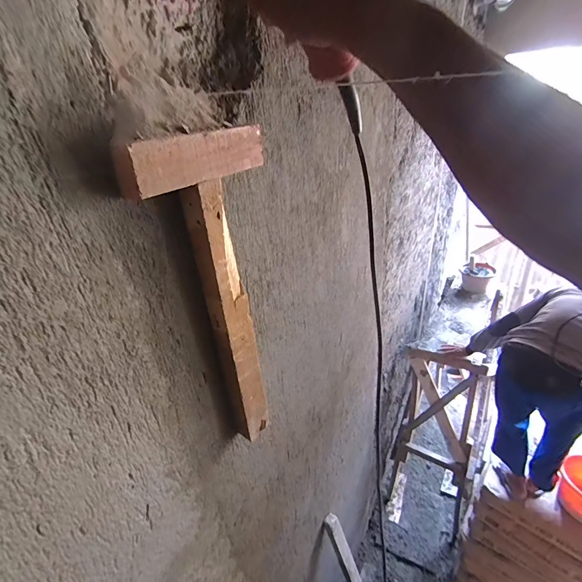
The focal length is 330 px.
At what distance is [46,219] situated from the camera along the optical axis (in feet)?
1.056

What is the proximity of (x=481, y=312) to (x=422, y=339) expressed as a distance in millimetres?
516

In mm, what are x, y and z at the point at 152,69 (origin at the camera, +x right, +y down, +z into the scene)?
(-171, -272, 410)

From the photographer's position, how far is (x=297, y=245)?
733 mm

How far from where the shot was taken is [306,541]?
1.209 metres

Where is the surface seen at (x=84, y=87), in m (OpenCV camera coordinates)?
(-0.203, -0.200, 0.326)

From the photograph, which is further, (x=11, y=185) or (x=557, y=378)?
(x=557, y=378)

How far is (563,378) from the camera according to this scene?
45.37 inches

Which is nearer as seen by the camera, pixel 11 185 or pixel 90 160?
pixel 11 185

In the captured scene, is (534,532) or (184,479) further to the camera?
(534,532)

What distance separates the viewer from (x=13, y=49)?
27.7cm

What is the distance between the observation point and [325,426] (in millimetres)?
1132

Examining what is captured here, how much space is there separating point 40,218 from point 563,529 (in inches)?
88.39

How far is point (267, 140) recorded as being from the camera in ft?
1.878

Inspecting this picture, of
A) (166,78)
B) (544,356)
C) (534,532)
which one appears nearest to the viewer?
(166,78)

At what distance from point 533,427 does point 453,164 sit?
231.3 cm

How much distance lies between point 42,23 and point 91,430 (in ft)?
1.386

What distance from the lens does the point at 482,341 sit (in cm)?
164.2

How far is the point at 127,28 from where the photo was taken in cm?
38.1

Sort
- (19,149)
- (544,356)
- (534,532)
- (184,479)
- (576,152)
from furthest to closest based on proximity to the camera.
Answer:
(534,532), (544,356), (184,479), (19,149), (576,152)

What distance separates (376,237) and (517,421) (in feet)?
3.637

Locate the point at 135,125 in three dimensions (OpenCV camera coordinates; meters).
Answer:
(-0.168, -0.178, 0.359)

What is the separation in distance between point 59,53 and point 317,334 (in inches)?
30.28
